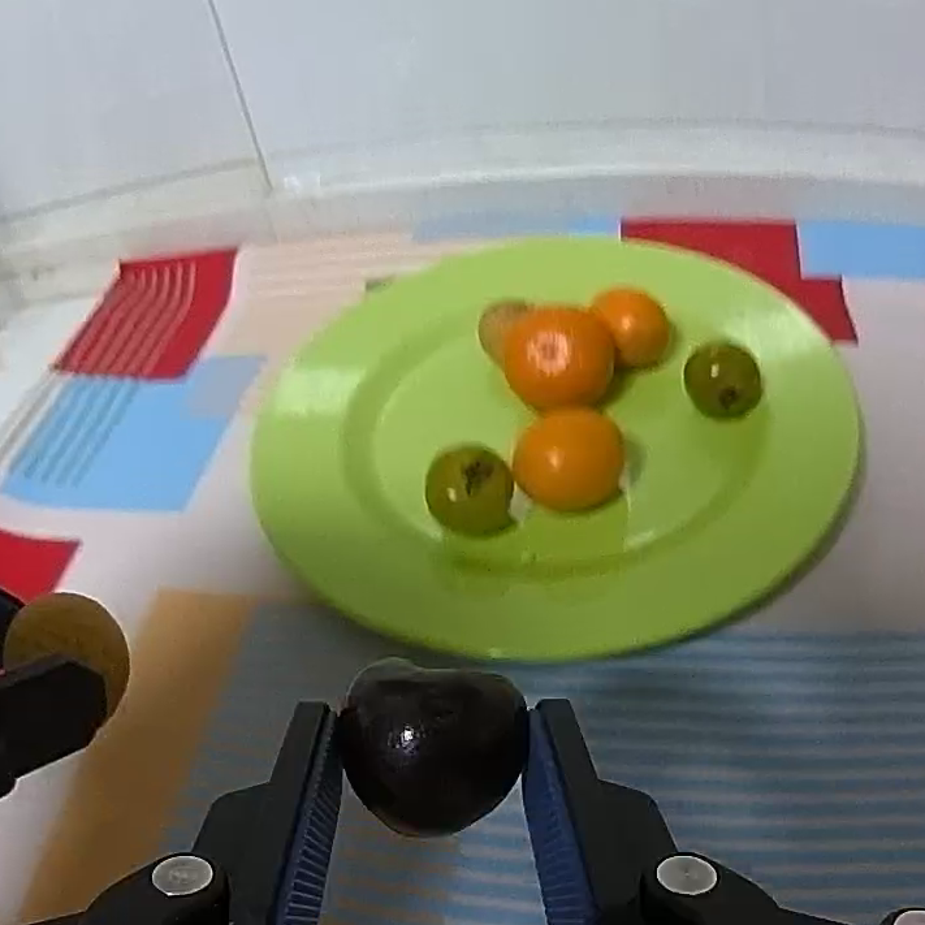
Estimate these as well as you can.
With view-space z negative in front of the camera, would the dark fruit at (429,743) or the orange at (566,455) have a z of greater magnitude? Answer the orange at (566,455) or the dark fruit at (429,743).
the orange
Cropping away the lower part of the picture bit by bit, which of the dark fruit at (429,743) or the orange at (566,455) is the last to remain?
the orange
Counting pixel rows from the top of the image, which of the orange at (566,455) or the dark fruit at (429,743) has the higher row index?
the dark fruit
